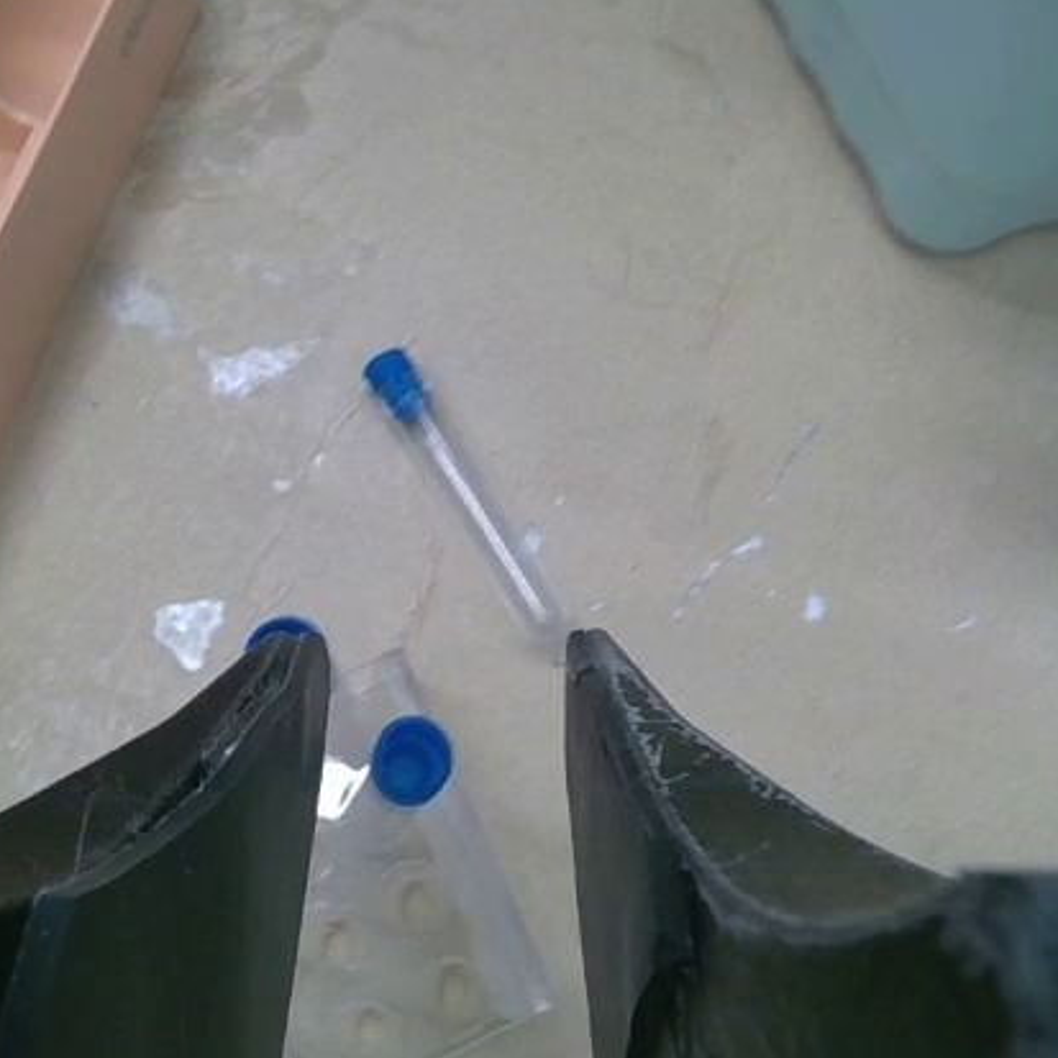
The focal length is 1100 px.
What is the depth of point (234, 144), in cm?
31.6
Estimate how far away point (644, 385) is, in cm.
29.2
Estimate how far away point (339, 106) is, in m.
0.322
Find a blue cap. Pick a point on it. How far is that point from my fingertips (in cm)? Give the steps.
Where the fingertips would meet: pixel (442, 660), depth ≈ 14.8 cm
Blue cap: pixel (413, 756), depth ≈ 17.0 cm
Ahead = object depth - fingertip depth = 17.0 - 14.8 = 2.2 cm
Right of the fingertips ≈ -0.6 cm
Down from the fingertips ≈ 1.9 cm
Distance = √(ahead² + right² + down²) = √(2.2² + (-0.6)² + 1.9²) = 3.0 cm
